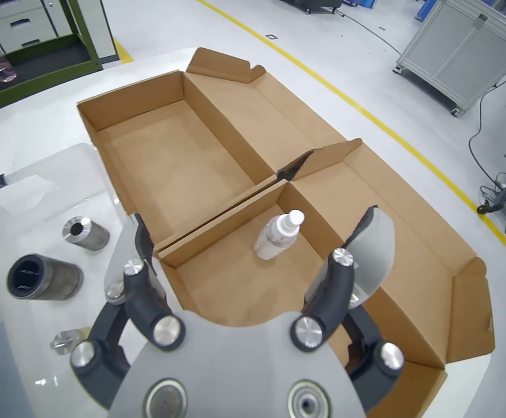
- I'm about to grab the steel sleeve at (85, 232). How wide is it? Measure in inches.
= 1.5
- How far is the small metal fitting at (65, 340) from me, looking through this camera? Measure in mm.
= 194
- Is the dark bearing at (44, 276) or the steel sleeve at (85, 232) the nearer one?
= dark bearing
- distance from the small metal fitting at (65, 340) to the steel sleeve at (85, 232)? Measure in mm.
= 126
